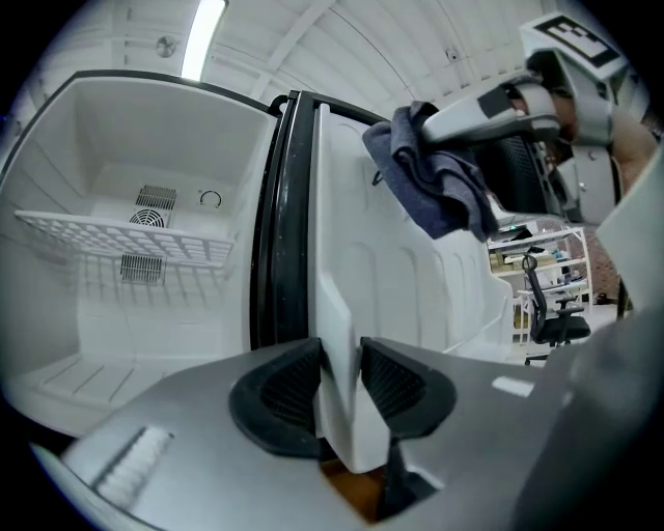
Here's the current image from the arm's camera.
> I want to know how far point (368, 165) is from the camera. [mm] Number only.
167
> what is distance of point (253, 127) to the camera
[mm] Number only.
185
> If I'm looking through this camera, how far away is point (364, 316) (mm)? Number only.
138
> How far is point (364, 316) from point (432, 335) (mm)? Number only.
95
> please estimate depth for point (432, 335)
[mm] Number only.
157
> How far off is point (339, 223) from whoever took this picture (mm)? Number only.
137
